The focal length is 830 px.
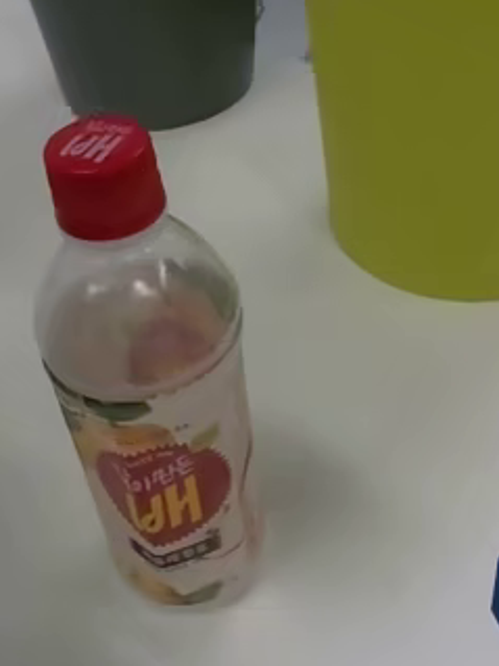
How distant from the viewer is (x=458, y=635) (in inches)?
13.37

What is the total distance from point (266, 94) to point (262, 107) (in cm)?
1.9

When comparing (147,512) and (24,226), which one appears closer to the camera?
(147,512)

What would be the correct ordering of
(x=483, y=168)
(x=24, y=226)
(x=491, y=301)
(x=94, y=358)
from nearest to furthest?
(x=94, y=358) < (x=483, y=168) < (x=491, y=301) < (x=24, y=226)

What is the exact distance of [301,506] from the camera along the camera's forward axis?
388 mm

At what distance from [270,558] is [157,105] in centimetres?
37.5

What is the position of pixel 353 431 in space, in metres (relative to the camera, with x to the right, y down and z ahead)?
(0.052, 0.050, 0.418)

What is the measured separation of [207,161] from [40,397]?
0.236 meters

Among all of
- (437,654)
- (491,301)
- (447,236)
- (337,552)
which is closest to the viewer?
(437,654)

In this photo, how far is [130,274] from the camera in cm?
23.6

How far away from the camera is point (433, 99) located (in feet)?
1.264

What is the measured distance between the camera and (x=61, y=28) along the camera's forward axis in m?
0.587

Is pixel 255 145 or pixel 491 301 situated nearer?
pixel 491 301

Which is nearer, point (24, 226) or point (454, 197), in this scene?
point (454, 197)

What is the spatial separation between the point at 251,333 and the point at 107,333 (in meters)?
0.236

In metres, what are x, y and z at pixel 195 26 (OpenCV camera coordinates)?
(-0.038, -0.215, 0.577)

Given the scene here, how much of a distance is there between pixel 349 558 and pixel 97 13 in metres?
0.402

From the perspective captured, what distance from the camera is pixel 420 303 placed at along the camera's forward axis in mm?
479

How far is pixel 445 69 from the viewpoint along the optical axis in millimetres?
370

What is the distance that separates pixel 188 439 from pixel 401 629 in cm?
14.0

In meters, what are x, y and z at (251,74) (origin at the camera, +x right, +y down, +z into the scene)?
(0.001, -0.206, 0.660)

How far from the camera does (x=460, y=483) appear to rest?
1.288 feet

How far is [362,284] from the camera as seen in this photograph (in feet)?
1.621
